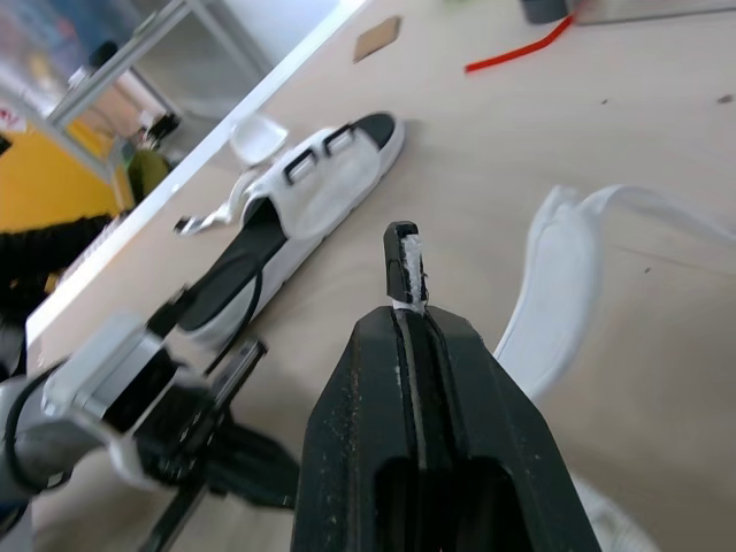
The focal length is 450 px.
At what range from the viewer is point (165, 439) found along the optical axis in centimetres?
21.5

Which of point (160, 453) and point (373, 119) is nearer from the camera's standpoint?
point (160, 453)

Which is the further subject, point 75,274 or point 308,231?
point 75,274

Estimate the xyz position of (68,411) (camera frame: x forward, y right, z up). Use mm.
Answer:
(194, -128, -58)

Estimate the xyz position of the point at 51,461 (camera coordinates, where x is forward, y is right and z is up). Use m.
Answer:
(0.246, -0.173, -0.101)

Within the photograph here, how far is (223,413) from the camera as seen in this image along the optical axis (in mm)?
236

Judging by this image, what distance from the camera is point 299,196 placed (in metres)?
0.35

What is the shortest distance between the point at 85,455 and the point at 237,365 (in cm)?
10.2

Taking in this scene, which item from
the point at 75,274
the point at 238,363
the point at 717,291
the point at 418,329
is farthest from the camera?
the point at 75,274

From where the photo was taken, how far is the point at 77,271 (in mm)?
721

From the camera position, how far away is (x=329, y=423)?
6.4 centimetres

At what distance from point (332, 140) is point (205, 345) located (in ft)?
0.61

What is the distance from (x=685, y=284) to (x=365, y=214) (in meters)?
0.23

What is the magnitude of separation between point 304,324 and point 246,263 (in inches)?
2.97

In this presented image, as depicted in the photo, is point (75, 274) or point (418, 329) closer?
point (418, 329)

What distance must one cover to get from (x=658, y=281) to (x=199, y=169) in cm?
66.2

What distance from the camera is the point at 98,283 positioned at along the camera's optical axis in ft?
2.09

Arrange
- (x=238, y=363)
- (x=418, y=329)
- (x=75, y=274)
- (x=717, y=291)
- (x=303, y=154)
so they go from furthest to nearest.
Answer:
(x=75, y=274) > (x=303, y=154) > (x=238, y=363) > (x=717, y=291) > (x=418, y=329)

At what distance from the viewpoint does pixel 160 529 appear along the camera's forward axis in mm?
225

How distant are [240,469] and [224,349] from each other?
142mm

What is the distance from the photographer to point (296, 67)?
0.78 m

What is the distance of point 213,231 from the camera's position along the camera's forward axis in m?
0.51

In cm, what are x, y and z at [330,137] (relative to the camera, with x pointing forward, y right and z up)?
(35.7, -2.9, 10.9)
